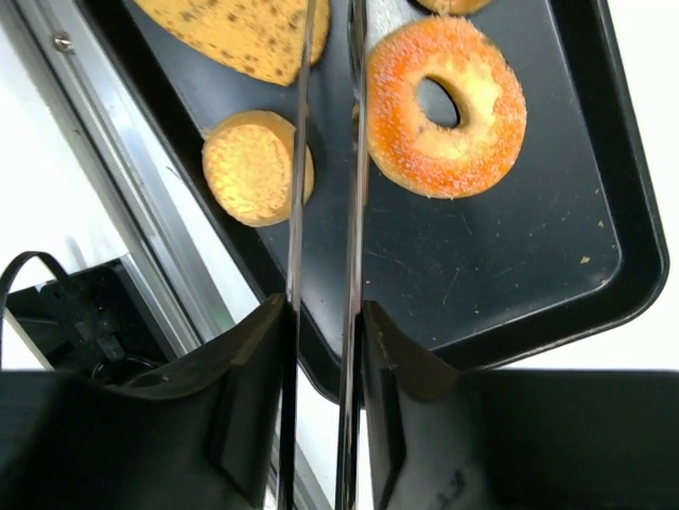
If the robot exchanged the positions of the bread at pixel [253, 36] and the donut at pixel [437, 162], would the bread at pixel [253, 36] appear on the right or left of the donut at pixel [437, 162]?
Right.

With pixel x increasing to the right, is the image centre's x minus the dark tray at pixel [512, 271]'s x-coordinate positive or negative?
Negative.

